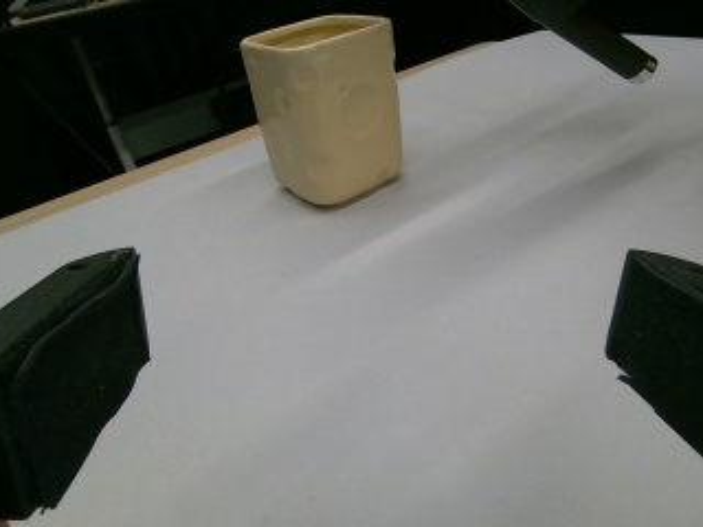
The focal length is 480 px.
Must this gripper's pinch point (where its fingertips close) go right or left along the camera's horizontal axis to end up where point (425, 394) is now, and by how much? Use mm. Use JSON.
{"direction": "right", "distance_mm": 23}

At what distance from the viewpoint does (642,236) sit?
0.269 m

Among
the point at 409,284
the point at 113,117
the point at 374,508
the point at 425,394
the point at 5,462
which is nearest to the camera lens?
the point at 5,462

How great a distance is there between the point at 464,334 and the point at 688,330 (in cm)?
15.5

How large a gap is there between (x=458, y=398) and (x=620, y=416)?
6.1 centimetres

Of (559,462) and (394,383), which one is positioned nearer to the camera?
(559,462)

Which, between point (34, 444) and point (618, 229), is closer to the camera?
point (34, 444)

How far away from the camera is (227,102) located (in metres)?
1.838

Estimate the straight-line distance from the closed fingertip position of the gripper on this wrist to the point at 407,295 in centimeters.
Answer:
14.6

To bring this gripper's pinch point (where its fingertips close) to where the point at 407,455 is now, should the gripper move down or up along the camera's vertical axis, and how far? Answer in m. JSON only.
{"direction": "down", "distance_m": 0.071}

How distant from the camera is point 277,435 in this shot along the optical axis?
0.194 meters

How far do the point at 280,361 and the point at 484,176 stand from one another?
8.32 inches

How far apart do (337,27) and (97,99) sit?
1429 mm

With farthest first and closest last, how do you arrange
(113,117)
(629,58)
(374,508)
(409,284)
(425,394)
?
(113,117) → (629,58) → (409,284) → (425,394) → (374,508)

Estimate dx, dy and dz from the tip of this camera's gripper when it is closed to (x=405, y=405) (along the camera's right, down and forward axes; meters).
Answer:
(0.014, 0.057, 0.087)

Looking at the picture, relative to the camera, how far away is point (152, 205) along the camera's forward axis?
0.391 meters

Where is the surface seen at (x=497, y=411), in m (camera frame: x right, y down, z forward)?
(0.058, 0.059, 0.191)

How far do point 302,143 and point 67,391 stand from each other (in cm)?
26.2

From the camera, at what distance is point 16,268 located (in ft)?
1.094

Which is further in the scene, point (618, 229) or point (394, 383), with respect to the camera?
point (618, 229)

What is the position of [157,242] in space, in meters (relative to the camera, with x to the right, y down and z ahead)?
(-0.139, -0.015, 0.337)

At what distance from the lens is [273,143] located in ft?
1.118

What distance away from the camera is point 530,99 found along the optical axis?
0.466 meters

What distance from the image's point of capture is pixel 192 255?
316 millimetres

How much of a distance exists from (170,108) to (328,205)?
1.568 m

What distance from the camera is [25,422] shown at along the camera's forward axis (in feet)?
0.198

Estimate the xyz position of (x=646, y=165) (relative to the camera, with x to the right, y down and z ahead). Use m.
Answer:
(0.205, -0.068, 0.333)
